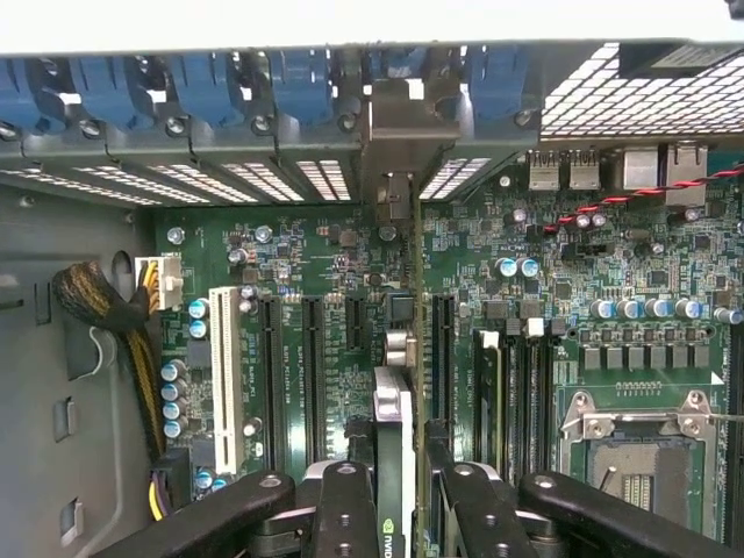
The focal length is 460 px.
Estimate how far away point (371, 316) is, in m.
0.219
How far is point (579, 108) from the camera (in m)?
0.142
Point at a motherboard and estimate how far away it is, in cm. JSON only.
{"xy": [574, 340], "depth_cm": 21.9}
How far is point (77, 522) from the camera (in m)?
0.167
